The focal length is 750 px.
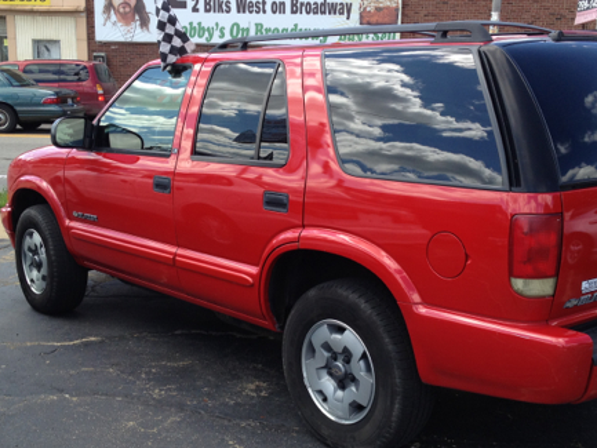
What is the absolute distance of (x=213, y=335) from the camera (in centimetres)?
495

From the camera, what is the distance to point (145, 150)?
4369 millimetres

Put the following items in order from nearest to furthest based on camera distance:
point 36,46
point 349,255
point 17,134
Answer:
point 349,255
point 17,134
point 36,46

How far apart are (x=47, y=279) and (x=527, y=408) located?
127 inches

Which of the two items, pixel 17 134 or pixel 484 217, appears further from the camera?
pixel 17 134

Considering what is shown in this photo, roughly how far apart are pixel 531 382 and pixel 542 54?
130cm

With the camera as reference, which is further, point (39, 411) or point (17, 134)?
point (17, 134)

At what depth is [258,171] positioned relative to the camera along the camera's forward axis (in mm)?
3655

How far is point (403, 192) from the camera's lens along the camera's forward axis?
3.03m

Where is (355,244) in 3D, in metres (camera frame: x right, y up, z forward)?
(0.24, -0.09, 3.17)

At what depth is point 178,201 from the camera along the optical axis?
13.4 ft

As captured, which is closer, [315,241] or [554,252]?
[554,252]

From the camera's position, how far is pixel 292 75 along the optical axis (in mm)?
3596

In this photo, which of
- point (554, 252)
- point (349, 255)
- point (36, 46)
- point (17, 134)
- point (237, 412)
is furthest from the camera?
point (36, 46)

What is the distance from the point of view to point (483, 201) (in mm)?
2781

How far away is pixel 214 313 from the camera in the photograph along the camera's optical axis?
17.7ft

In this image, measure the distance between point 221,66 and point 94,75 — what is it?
16.5m

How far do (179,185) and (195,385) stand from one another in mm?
1107

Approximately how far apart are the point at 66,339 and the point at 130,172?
48.9 inches

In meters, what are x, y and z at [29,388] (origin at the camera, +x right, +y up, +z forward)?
(-1.47, -0.90, 4.11)

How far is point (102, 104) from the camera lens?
63.9 ft

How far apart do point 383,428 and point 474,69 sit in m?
1.53

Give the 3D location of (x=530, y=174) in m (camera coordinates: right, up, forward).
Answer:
(0.84, 0.18, 2.70)
